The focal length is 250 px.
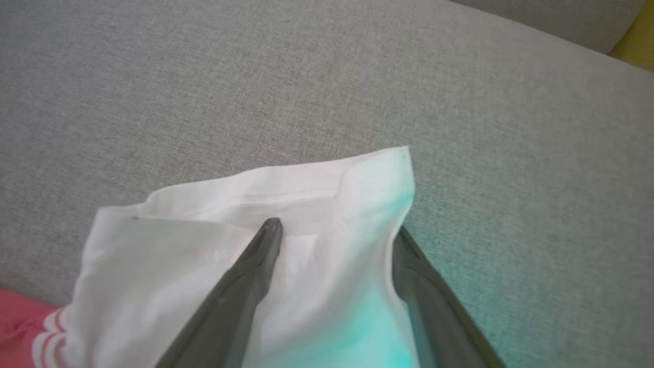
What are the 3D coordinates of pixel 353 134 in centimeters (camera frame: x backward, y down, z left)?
(-12.1, -3.4, -1.3)

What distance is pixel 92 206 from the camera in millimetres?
112

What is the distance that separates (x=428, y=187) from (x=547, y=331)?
0.255 feet

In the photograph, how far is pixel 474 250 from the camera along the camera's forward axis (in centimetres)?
10.8

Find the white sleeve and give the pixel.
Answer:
(317, 205)

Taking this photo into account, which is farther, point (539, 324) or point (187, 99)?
point (187, 99)

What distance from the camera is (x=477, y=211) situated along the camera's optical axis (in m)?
0.113

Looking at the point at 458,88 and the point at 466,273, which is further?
the point at 458,88

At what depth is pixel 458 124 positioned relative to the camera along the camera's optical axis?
0.124 meters

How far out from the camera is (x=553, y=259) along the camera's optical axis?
10.8 centimetres

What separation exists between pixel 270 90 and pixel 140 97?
0.218 feet

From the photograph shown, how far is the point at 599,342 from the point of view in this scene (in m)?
0.100

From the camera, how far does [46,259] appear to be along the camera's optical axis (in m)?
0.107

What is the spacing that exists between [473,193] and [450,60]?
0.252 feet

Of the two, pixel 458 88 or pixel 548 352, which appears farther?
pixel 458 88

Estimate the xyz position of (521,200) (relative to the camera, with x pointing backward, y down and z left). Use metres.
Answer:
(-0.114, -0.002, -0.090)

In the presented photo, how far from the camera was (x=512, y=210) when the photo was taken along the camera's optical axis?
0.371 feet

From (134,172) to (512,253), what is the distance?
0.573ft
